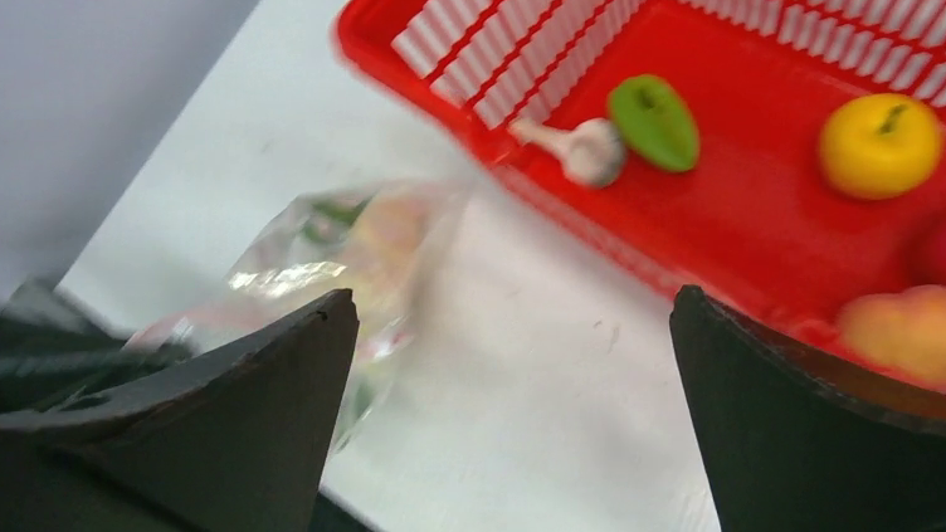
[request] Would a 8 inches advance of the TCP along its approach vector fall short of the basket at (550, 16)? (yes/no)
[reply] yes
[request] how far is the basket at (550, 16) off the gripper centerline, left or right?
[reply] Around 1.3 inches to the right.
